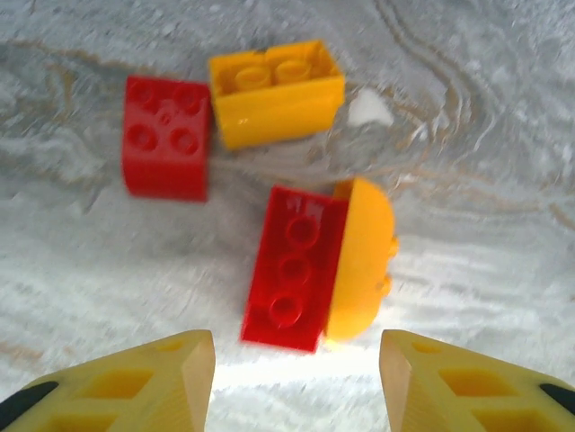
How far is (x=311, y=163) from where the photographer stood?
16.2 cm

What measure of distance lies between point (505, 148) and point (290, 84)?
0.114m

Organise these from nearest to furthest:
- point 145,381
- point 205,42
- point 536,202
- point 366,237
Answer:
point 145,381
point 366,237
point 205,42
point 536,202

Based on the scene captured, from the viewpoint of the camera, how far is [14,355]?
0.153 m

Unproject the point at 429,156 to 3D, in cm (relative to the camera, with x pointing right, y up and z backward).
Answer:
(6.6, 2.9, -16.8)

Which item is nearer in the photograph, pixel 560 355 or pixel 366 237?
pixel 366 237

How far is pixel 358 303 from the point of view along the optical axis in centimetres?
13.5

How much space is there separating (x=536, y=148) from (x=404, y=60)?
0.080 m

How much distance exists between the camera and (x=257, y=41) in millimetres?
157

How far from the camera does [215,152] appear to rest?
6.21 inches

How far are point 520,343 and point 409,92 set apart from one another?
138mm

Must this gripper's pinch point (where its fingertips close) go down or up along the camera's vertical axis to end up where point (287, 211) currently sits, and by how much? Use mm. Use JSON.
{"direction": "up", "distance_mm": 37}

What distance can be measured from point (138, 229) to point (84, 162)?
3.7 centimetres

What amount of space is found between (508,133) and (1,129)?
0.232 metres

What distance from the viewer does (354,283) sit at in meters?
0.134

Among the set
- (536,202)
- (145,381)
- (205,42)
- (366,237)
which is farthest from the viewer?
(536,202)

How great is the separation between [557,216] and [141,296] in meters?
0.206

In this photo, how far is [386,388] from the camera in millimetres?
87

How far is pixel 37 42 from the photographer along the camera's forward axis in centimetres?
14.8

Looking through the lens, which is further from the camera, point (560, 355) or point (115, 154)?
point (560, 355)

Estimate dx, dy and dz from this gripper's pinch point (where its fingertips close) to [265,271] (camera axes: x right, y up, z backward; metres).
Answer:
(-0.012, 0.013, -0.047)

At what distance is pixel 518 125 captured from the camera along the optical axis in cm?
17.2

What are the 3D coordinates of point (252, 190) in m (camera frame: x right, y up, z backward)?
(-0.018, 0.012, -0.160)

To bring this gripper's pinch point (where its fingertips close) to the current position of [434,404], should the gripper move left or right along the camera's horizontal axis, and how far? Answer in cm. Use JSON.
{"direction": "right", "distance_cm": 2.3}

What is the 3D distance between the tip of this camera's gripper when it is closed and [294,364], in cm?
8.1

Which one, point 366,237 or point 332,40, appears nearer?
point 366,237

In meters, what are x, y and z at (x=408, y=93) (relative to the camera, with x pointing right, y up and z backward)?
(0.055, 0.058, -0.166)
